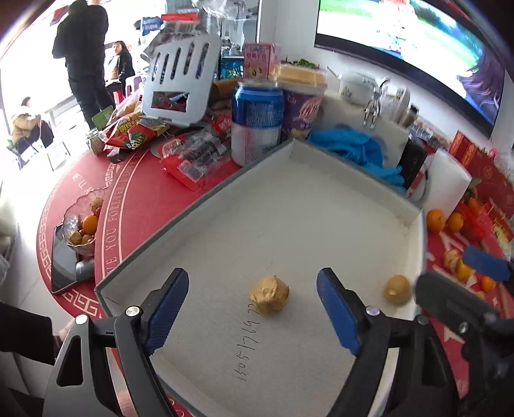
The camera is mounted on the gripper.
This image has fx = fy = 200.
Would a ruler show the gold-wrapped ball as wider than 6 cm? True or false? False
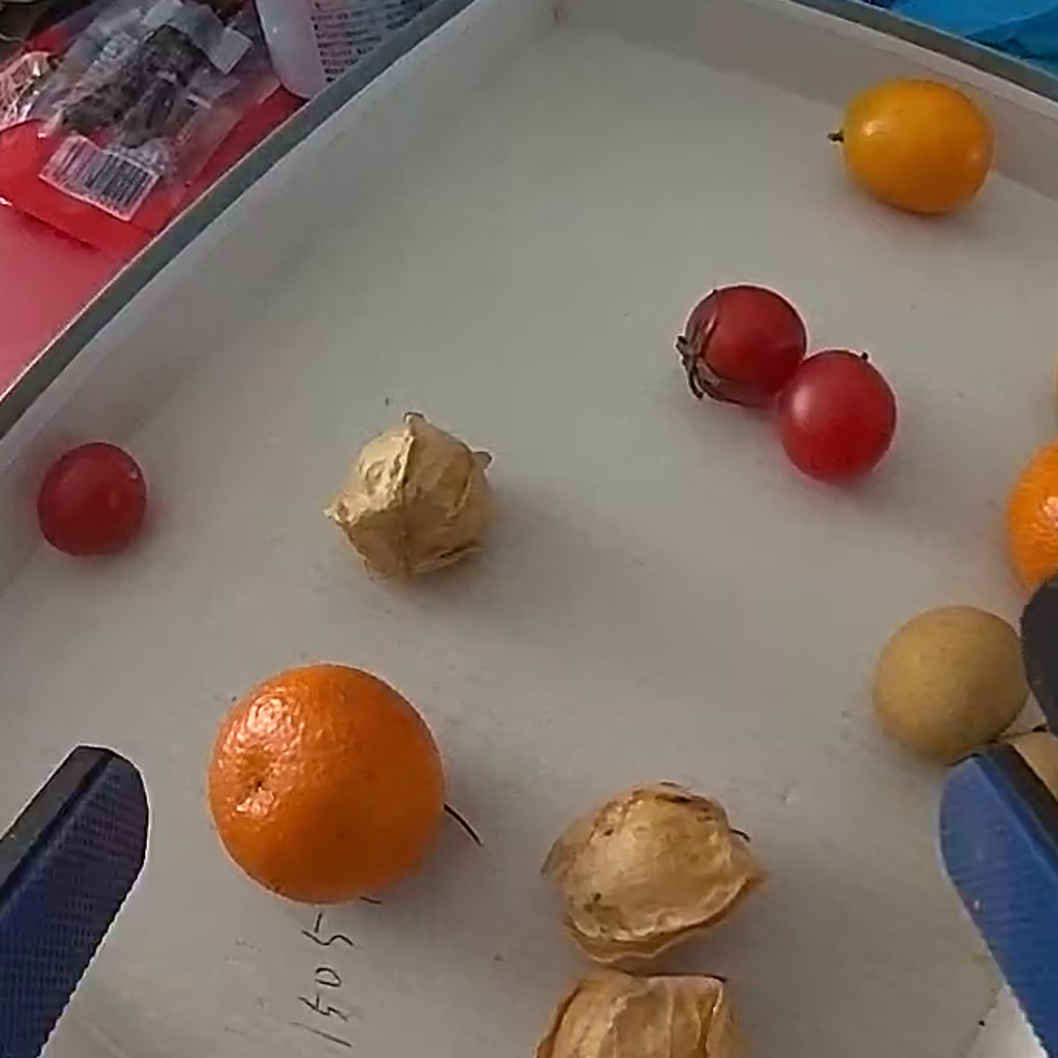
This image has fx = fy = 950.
Would a ruler show the husked physalis as wider than 1.4 cm? True or false? True
